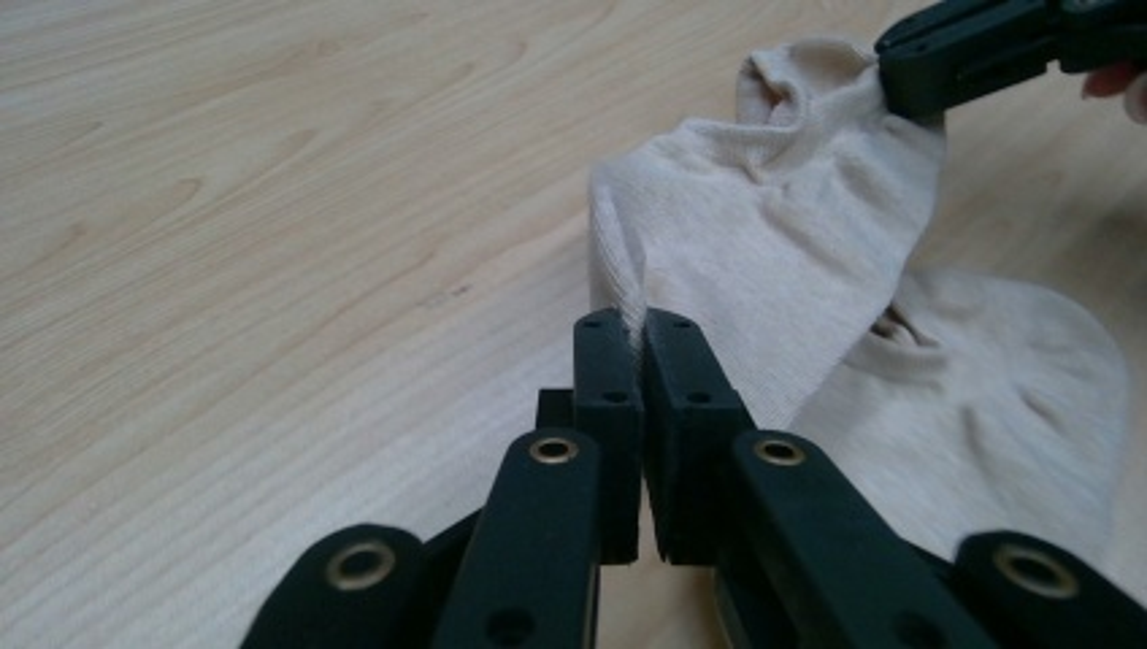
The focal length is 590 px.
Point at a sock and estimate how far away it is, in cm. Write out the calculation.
Pixel: (761, 212)
Endpoints: (674, 133), (883, 305)
Span in the image = √((883 − 674)² + (305 − 133)²) = 271 px
Actual span ≈ 8.4 cm
Depth = focal length × actual span ÷ span in the image = 590 × 8.4 ÷ 271 = 18.3 cm
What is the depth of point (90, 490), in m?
0.157
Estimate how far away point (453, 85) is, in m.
0.278
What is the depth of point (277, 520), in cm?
15.5
